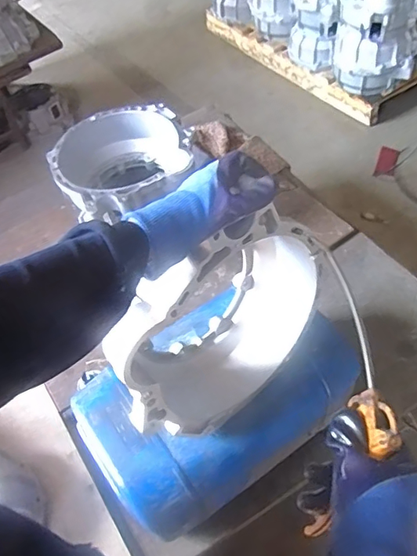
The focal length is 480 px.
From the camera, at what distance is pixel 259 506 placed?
84.7cm

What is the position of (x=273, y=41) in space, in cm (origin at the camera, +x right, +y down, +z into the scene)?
(33.4, -118.7, 256.7)

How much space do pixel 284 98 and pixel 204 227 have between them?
2.17 meters

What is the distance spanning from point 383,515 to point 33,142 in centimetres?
255.2

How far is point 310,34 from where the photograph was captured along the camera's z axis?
233.6 centimetres

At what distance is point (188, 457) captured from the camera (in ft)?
2.33

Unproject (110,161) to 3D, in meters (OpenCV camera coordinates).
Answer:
(-0.264, -0.306, 1.336)

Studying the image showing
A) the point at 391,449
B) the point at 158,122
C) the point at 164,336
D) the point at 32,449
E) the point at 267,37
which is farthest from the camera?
the point at 267,37

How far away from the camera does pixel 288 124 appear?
2.36m

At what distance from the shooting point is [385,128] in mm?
2228

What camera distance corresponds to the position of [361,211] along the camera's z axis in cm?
191.6

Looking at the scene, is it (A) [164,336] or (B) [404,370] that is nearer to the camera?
(A) [164,336]

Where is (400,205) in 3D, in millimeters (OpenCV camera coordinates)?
(766, -280, 1948)

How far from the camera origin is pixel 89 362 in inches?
43.10

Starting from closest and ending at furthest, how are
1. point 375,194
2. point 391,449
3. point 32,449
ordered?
point 391,449 → point 32,449 → point 375,194

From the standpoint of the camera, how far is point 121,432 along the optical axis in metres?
0.75

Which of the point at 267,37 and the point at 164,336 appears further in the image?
the point at 267,37

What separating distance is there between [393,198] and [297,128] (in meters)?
0.62

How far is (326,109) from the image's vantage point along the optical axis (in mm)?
2348

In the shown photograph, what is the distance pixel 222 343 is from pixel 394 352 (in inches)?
17.59

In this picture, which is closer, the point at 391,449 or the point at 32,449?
the point at 391,449

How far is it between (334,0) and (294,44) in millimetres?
366

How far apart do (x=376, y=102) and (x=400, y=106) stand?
0.13 m
